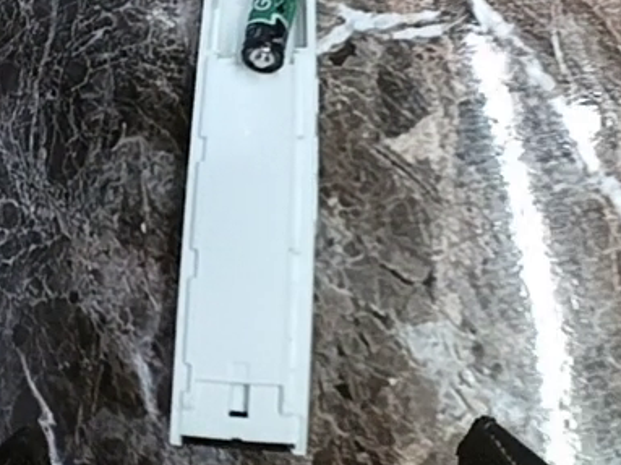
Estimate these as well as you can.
What's the left-right and up-down distance between where the gripper is pointing and the dark green battery? Report lengths in centimetres. -> 0.4 cm to the right / 6.8 cm up
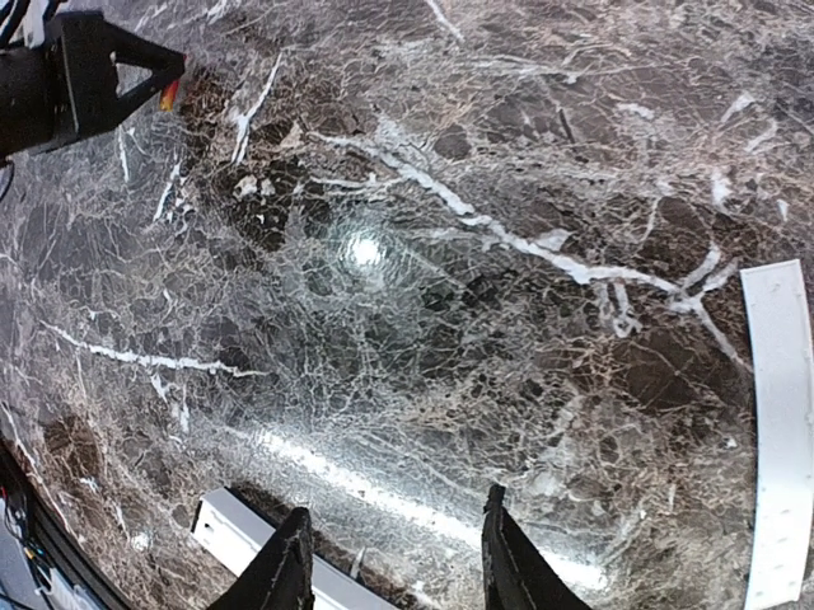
What's the left-right and up-down distance between where the gripper is pointing and the strip at column 772, row 286? Report lengths in centimetres. -> 14.5 cm to the right / 4.1 cm up
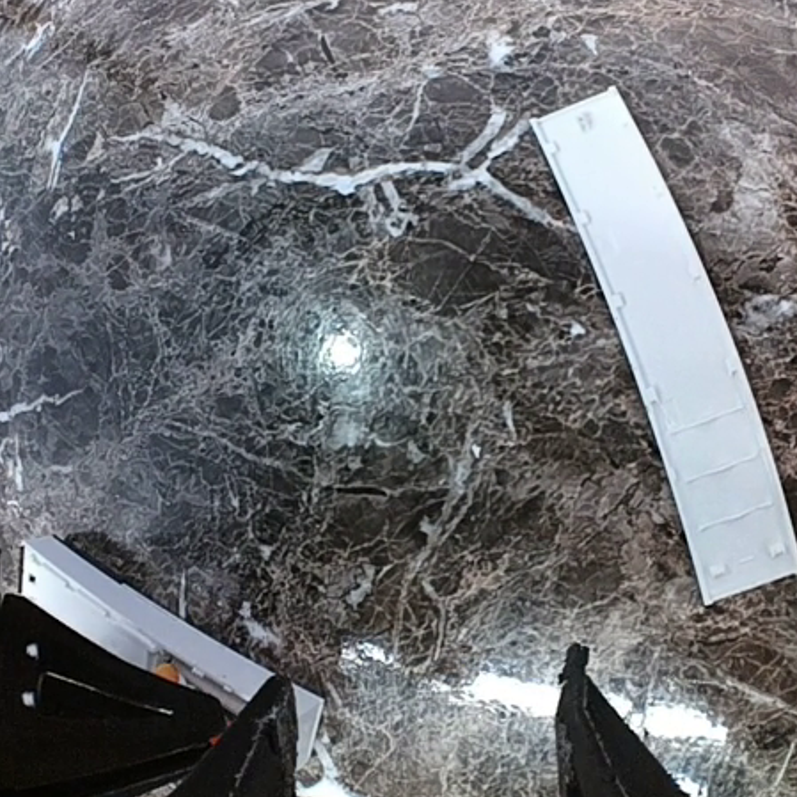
What's the left-right and up-down distance between where the gripper is pointing and the strip at column 678, row 345? Report lengths in centimetres. -> 6.8 cm to the right / 3.3 cm up
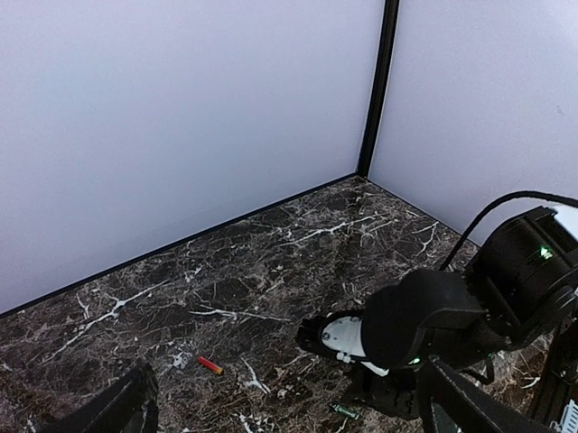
What's the left-right and up-down distance between where the gripper is pointing and the dark green battery at column 336, row 406? Report lengths in centimetres. -> 7.3 cm to the right / 30.5 cm down
